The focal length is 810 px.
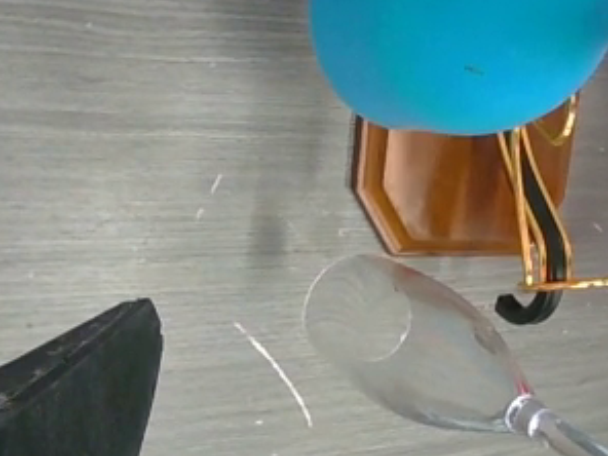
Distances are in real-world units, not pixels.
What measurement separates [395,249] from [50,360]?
0.335m

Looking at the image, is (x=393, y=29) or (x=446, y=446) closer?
(x=393, y=29)

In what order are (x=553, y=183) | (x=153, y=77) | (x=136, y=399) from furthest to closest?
(x=553, y=183), (x=153, y=77), (x=136, y=399)

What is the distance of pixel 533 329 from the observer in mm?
499

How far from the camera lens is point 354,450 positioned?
1.546 ft

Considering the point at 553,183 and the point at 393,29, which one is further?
the point at 553,183

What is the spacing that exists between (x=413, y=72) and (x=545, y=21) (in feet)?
0.147

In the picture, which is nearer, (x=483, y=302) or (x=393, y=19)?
(x=393, y=19)

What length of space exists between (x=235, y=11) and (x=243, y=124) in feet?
0.180

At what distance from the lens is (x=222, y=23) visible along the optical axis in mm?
396

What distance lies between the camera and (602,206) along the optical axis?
498mm

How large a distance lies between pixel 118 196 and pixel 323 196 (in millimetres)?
105

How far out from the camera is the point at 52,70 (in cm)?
37.6

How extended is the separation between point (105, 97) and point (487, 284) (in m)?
0.243

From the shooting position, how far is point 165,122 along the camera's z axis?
397 millimetres

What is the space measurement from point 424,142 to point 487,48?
0.204 m

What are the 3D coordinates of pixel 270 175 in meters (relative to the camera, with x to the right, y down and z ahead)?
(-0.017, -0.027, 0.420)

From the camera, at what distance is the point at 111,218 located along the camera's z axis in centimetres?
39.8

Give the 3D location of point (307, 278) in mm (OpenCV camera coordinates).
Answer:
(2, 27, 438)

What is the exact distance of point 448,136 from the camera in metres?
0.433

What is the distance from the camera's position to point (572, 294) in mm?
504

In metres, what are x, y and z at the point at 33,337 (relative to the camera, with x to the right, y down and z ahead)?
(-0.127, 0.052, 0.397)

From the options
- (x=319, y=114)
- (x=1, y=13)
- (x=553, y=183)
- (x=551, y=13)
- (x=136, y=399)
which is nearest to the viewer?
(x=136, y=399)
